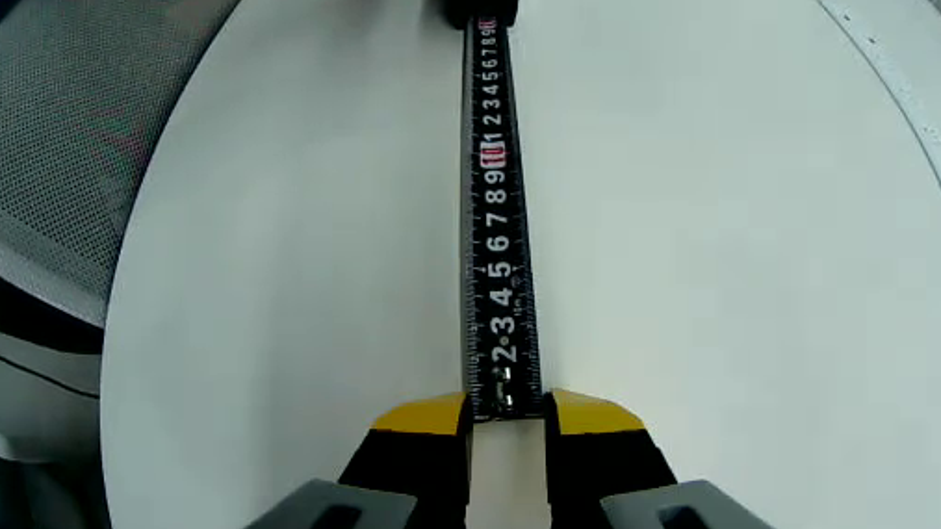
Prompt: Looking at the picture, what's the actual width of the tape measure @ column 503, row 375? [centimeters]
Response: 2.2 cm

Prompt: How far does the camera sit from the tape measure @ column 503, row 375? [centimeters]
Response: 11.3 cm

